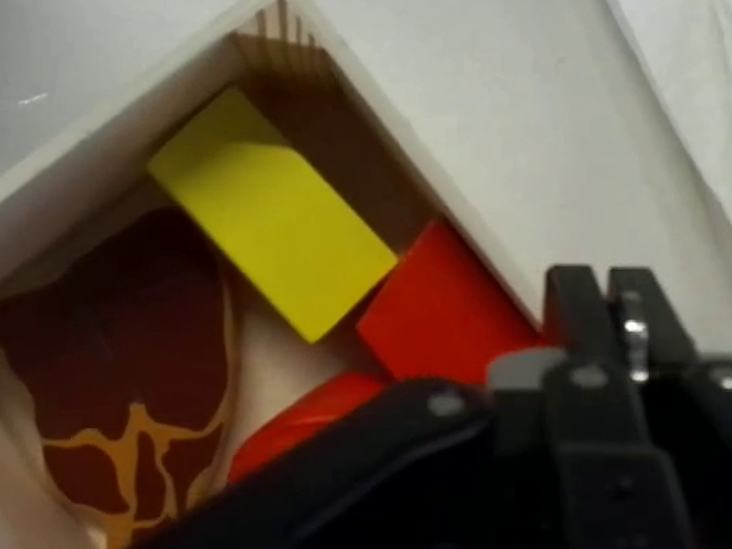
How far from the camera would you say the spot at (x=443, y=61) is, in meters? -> 0.275 meters or so.
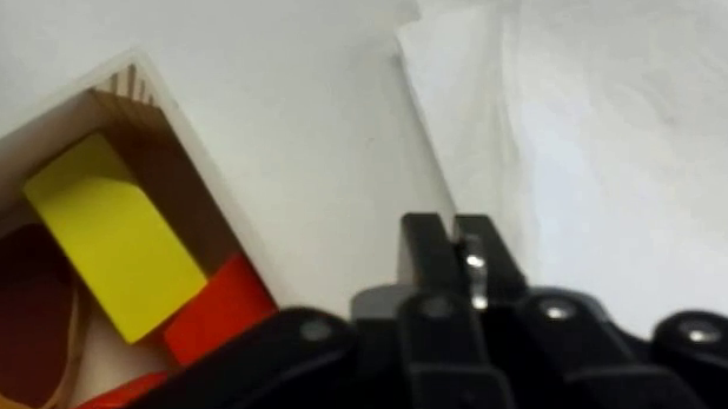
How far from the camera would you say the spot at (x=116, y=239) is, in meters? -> 0.253 meters or so.
